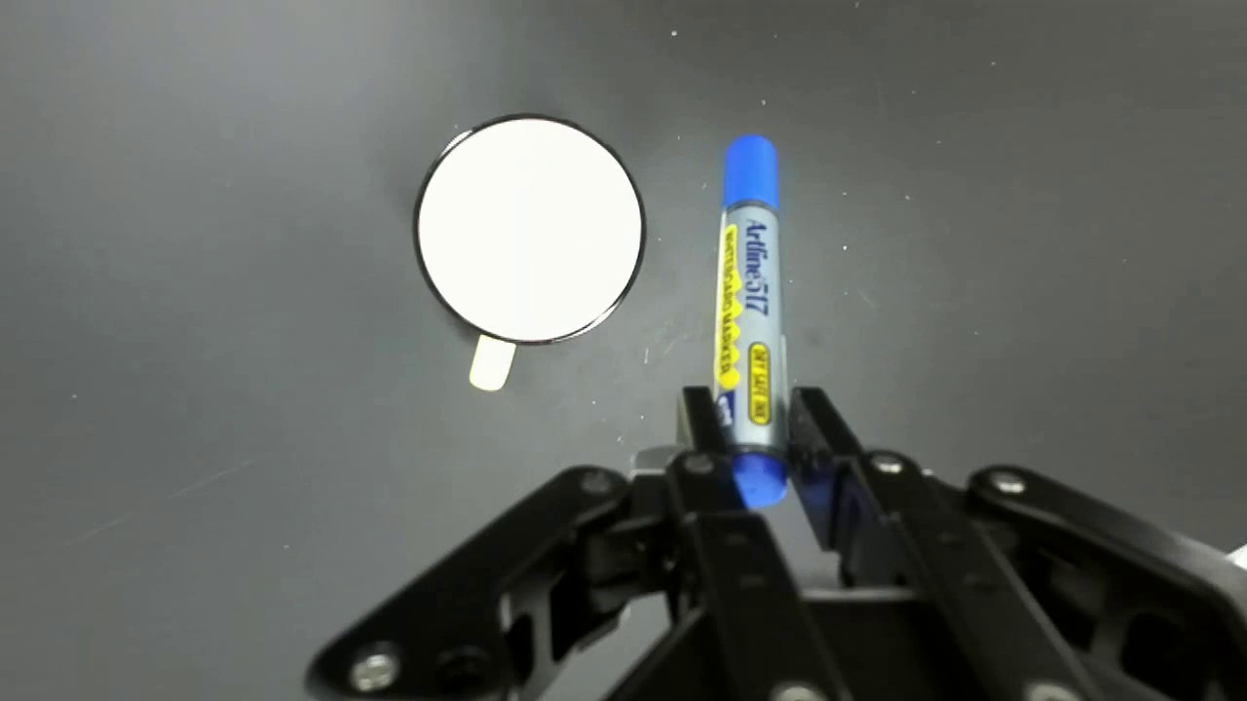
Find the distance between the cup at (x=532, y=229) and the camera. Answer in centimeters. 29.2 cm
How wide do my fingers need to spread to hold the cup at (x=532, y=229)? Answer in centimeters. 9.4 cm
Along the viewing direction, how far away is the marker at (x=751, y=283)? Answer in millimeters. 200 mm
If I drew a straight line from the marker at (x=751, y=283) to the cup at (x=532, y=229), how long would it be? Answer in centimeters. 12.2 cm
